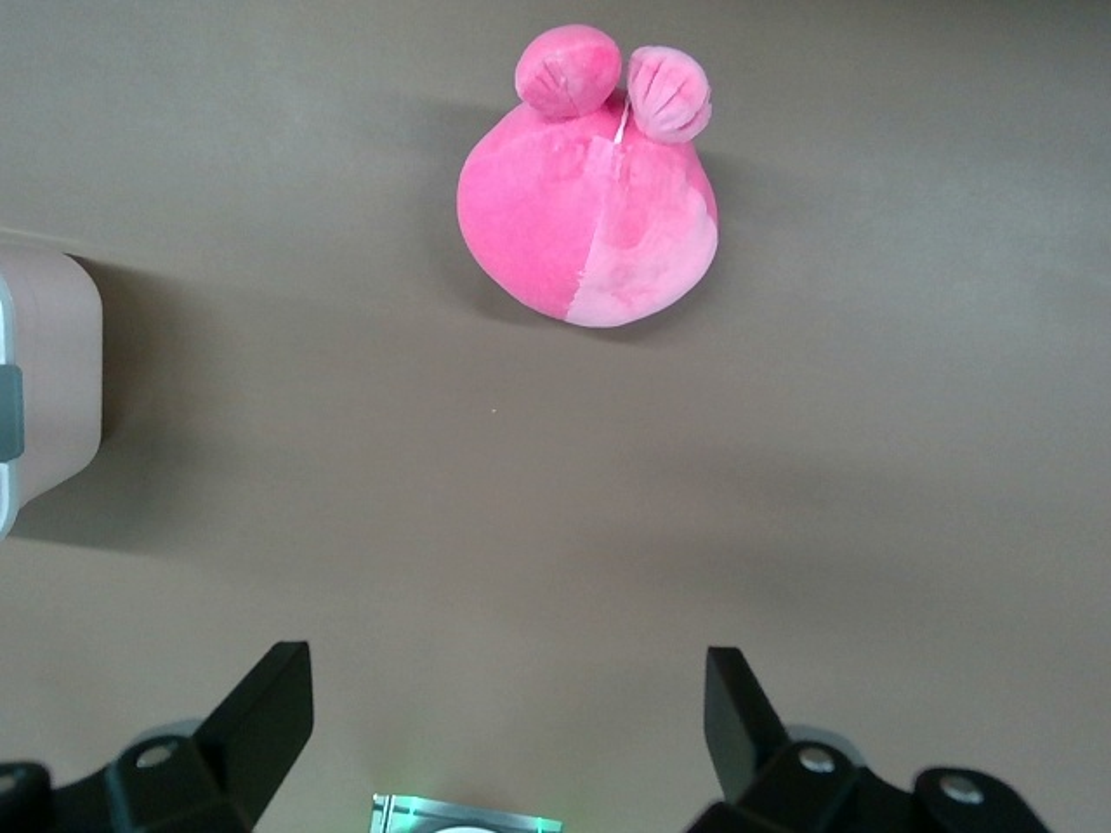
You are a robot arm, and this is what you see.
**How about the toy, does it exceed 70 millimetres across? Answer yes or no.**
yes

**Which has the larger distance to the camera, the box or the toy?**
the box

